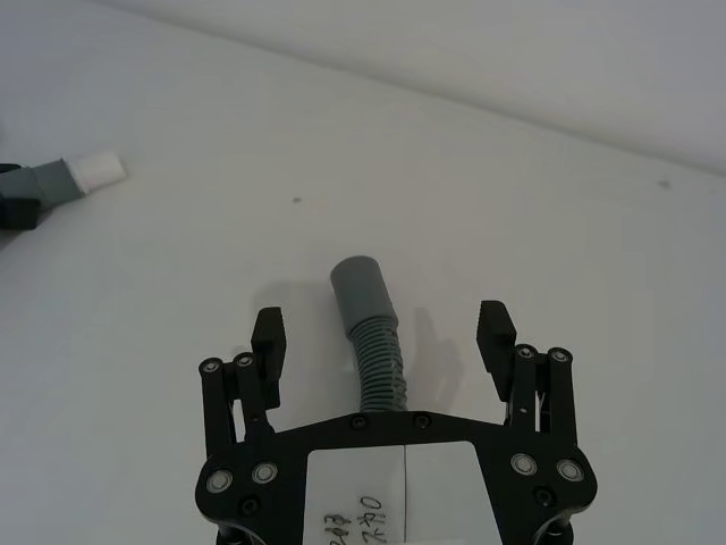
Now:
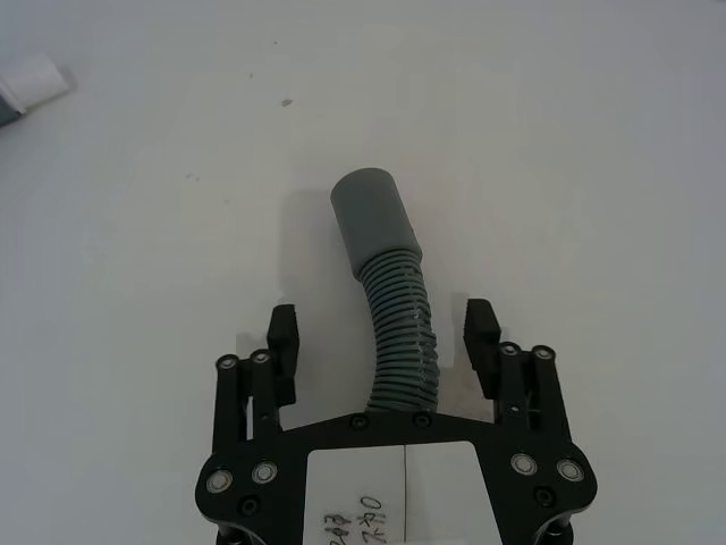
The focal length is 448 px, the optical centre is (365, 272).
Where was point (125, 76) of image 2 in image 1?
[169, 172]
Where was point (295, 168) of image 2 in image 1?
[298, 255]
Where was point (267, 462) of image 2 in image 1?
on the gripper
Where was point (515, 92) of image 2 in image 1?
[466, 214]
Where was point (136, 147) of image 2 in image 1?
[174, 227]
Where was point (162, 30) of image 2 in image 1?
[202, 140]
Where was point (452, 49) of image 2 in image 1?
[421, 178]
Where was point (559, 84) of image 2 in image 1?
[498, 211]
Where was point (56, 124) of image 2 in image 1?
[110, 203]
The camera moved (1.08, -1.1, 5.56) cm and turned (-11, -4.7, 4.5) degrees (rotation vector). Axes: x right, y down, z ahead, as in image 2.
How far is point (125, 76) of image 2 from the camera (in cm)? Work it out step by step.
Same point in image 1: (169, 172)
Lens distortion: small
With the camera's turn undone = (169, 172) rotated by (11, 4.7, -4.5) degrees = (190, 97)
Shift in x = 190 - 125 = 65 px
Pixels from centre = 190 - 365 = -175 px
Depth = (focal length * move right - pixels from centre * move ahead) / shift = (448 * 1.08 - (-175) * 5.56) / 65 = (483.84 - (-973)) / 65 = 1456.84 / 65 = 22.4 cm
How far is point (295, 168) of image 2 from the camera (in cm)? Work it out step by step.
Same point in image 1: (298, 255)
Lens distortion: small
With the camera's turn undone = (298, 255) rotated by (11, 4.7, -4.5) degrees = (330, 172)
Shift in x = 330 - 295 = 35 px
Pixels from centre = 330 - 365 = -35 px
Depth = (focal length * move right - pixels from centre * move ahead) / shift = (448 * 1.08 - (-35) * 5.56) / 35 = (483.84 - (-194.6)) / 35 = 678.44 / 35 = 19.4 cm
